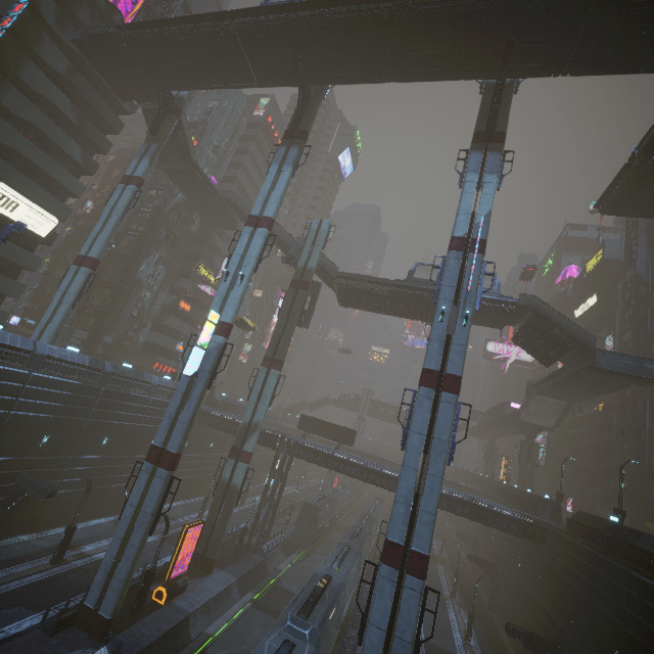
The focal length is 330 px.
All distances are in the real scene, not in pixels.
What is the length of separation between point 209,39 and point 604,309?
63.8m

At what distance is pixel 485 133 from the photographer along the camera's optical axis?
912 inches

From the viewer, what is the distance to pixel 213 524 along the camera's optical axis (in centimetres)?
2881

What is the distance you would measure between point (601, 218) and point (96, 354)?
8665 centimetres

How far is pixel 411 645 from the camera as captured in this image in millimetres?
14805

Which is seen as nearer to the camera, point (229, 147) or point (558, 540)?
point (558, 540)

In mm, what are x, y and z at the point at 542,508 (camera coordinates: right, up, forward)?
(21913, -18478, 33312)

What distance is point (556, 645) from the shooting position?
23078mm

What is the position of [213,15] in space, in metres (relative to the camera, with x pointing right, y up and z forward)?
(-9.11, 24.89, 26.16)

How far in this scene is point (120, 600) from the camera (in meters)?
18.6

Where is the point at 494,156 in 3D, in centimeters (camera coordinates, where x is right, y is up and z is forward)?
(1157, 1178, 2264)

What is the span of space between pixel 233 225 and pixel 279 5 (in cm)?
2796

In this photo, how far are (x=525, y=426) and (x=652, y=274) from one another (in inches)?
1025

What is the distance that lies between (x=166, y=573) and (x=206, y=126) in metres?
56.9

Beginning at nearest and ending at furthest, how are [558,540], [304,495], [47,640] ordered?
1. [47,640]
2. [558,540]
3. [304,495]

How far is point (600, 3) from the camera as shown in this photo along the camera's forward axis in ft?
61.4

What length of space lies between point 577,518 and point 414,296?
74.3 feet

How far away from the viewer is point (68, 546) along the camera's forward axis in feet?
84.4

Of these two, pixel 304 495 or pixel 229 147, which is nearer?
pixel 229 147

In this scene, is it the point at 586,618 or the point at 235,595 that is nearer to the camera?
the point at 586,618

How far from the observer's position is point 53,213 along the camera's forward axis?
32438 mm

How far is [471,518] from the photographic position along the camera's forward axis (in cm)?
3097

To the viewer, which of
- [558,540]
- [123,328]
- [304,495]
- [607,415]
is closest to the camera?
[558,540]
